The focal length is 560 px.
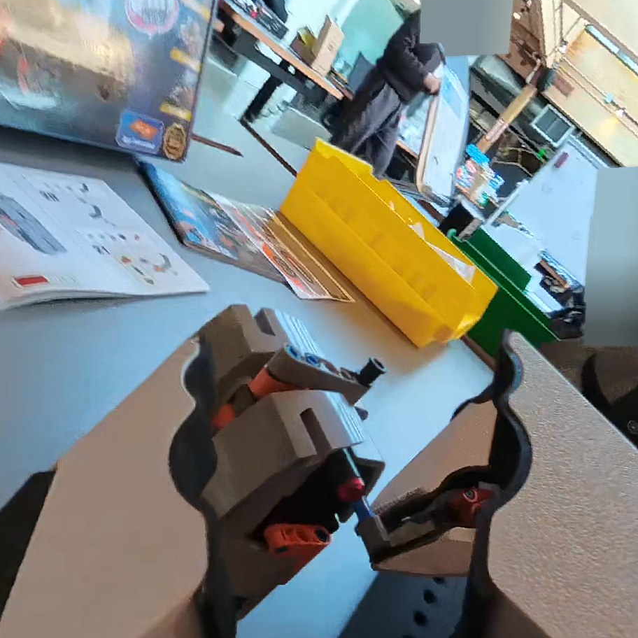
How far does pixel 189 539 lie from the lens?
0.076 metres

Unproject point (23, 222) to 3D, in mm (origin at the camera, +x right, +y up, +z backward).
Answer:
(-168, 51, -347)

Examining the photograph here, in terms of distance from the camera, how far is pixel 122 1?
45.1 cm

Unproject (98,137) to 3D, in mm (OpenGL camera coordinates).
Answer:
(-167, 134, -471)

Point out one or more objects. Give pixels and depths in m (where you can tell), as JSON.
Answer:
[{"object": "green bin", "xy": [508, 289]}, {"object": "grey brick-built model", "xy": [289, 435], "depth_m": 0.148}, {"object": "person", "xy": [384, 93], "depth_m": 1.670}]

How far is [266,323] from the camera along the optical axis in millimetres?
185

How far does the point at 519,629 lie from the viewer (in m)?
0.062

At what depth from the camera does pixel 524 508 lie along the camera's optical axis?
3.06 inches

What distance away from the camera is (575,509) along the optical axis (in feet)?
0.251

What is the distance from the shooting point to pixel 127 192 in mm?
500

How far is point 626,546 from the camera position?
2.77 inches
